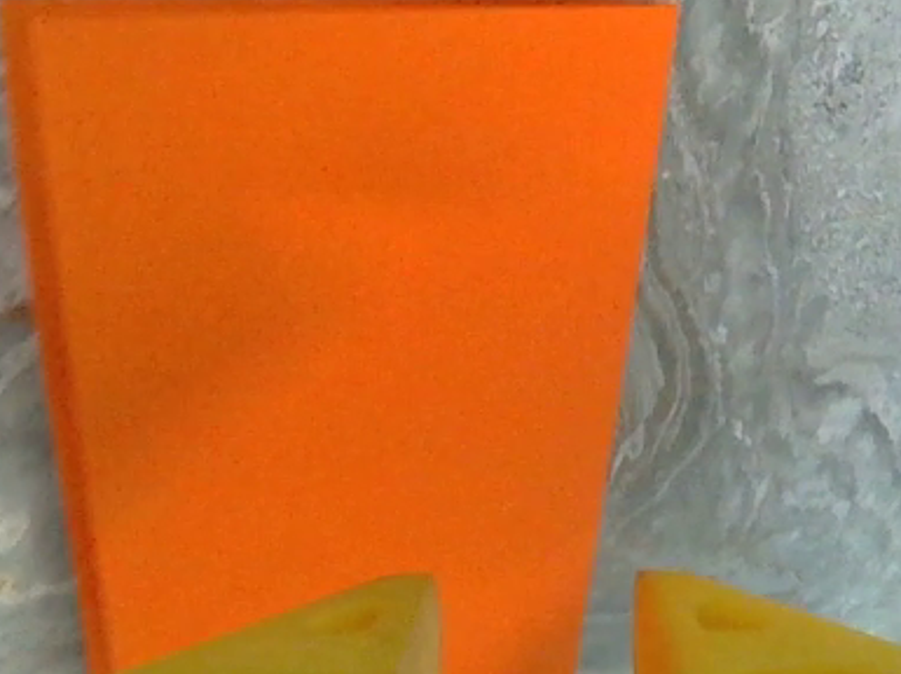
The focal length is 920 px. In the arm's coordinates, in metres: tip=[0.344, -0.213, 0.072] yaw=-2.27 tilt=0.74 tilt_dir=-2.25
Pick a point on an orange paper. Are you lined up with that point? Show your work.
Orange paper: pixel (333, 228)
Going straight down, the gripper lands at: (301, 431)
Gap right in the image ≈ 0.007 m
Gap up in the image ≈ 0.028 m
Image right, in the arm's axes = (cos(yaw), sin(yaw)) = (cos(-2.27), sin(-2.27)) = (-0.644, -0.765)
Image up, in the arm's axes = (-sin(yaw), cos(yaw)) = (0.765, -0.644)
Move = gap right × image right + gap up × image up = 0.007 × (-0.644, -0.765) + 0.028 × (0.765, -0.644) = (0.017, -0.023) m
New position = tip + move = (0.344, -0.213) + (0.017, -0.023) = (0.361, -0.236) m
Distance to move = √(0.017² + (-0.023)²) = 0.029 m
Lined up (within 0.02 m)? 0.029 ≥ 0.02, so no
